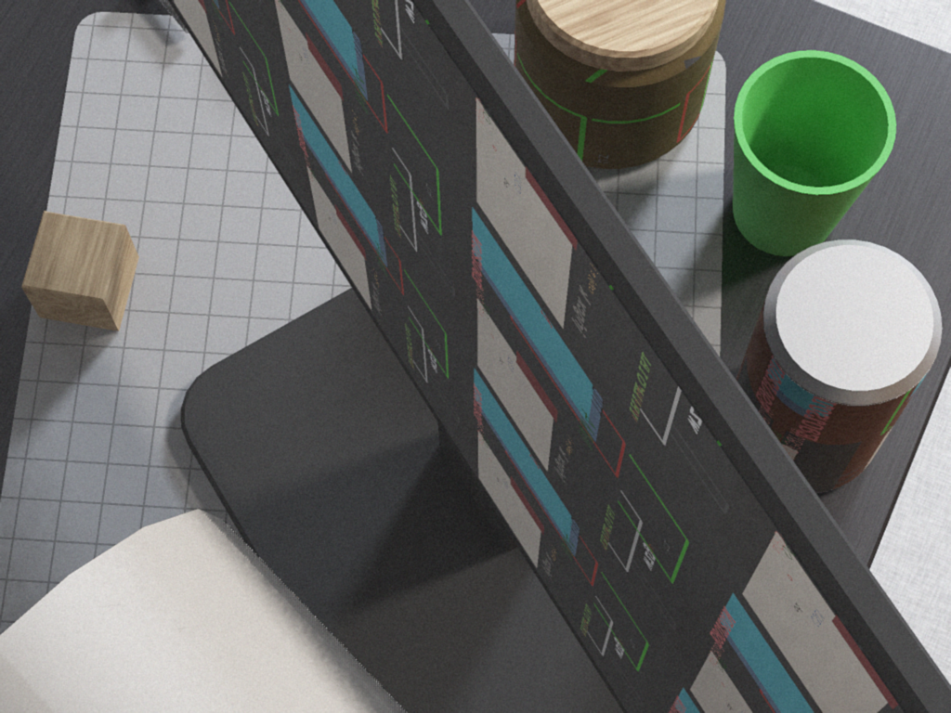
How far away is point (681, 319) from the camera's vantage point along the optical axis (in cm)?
38.7

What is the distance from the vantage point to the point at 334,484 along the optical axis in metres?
0.79

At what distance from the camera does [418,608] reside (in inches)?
30.44

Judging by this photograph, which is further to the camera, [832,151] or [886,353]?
[832,151]

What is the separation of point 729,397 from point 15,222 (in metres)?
0.54

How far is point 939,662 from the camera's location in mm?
1554

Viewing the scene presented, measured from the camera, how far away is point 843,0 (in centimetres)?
177.5

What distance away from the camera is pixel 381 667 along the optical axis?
76.5 centimetres

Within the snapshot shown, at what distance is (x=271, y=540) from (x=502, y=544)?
0.315 ft

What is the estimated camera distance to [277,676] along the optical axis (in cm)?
42.0

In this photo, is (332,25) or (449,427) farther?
(449,427)

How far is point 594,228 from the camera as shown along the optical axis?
1.294 ft

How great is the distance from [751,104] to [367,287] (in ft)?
0.66

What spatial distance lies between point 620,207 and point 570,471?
332 millimetres

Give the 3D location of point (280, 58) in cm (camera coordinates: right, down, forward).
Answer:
(-6.3, -9.6, 60.7)

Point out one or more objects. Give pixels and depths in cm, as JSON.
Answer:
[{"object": "cup", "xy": [806, 145], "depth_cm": 83.4}, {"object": "can", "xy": [840, 355], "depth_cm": 69.3}]

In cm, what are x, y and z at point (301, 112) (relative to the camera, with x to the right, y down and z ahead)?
(-5.8, -8.1, 62.4)

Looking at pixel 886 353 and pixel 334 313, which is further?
pixel 334 313
